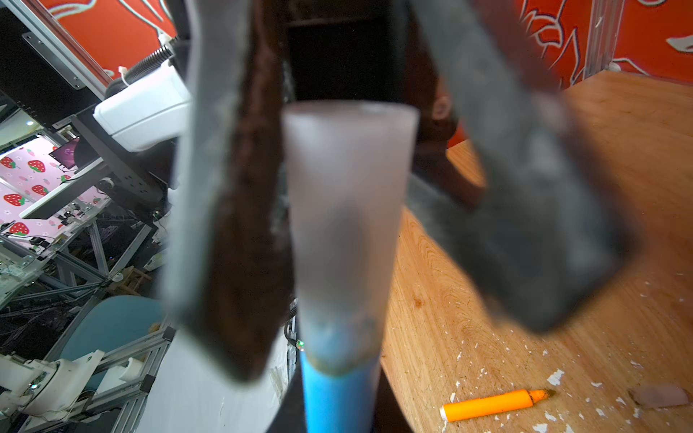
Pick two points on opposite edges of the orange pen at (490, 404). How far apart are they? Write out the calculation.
Actual size ≈ 12.5 cm
Edges: (441, 414), (554, 393)
Apparent size = √((554 − 441)² + (414 − 393)²) = 115 px
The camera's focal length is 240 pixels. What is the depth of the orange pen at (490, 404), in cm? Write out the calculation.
Depth = focal length × actual size ÷ apparent size = 240 × 12.5 ÷ 115 = 26.1 cm
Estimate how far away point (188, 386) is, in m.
0.511
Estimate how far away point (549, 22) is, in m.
0.550
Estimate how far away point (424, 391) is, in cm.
32.3
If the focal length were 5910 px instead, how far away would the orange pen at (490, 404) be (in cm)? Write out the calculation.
Depth = focal length × actual size ÷ apparent size = 5910 × 12.5 ÷ 115 = 642.4 cm
